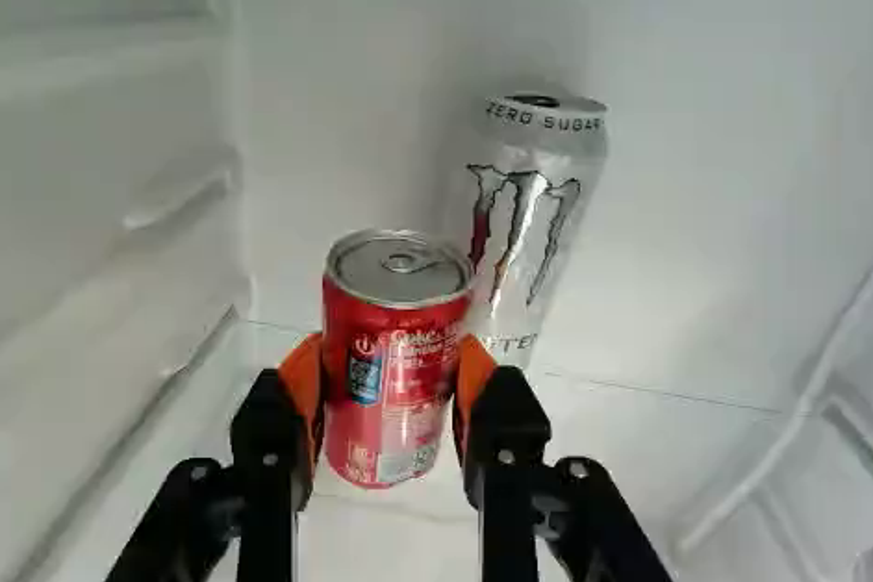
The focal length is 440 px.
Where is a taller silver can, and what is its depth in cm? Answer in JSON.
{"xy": [532, 215], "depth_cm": 19.3}
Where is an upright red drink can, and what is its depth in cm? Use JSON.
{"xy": [399, 353], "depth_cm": 14.2}
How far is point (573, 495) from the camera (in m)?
0.116
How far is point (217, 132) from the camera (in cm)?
23.9
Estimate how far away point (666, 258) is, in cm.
25.6
